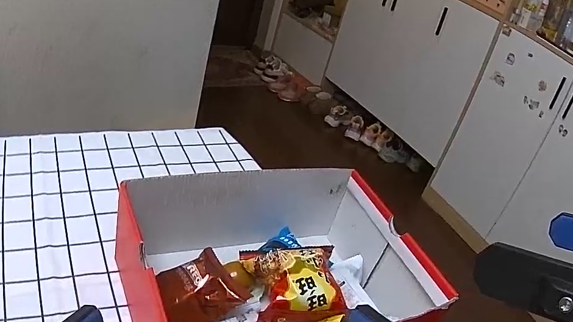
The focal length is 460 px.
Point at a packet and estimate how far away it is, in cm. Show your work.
Location: (199, 290)
Edge pixels: (185, 263), (215, 320)
Span in the image = √((215 − 185)² + (320 − 263)²) = 64 px
True span ≈ 5.8 cm
Depth = focal length × true span ÷ span in the image = 460 × 5.8 ÷ 64 = 41.7 cm
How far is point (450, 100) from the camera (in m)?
1.846
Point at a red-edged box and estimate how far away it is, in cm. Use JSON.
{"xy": [169, 218], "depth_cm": 46.5}
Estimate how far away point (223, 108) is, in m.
2.414
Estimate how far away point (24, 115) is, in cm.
123.3
